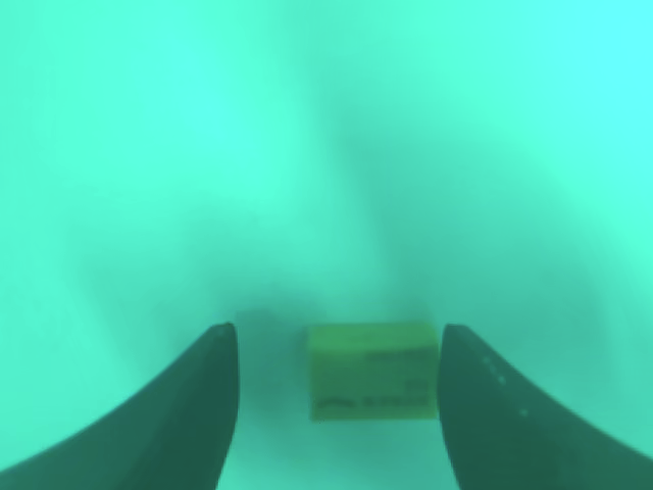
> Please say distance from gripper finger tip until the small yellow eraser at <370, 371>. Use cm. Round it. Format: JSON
{"estimate_cm": 1}
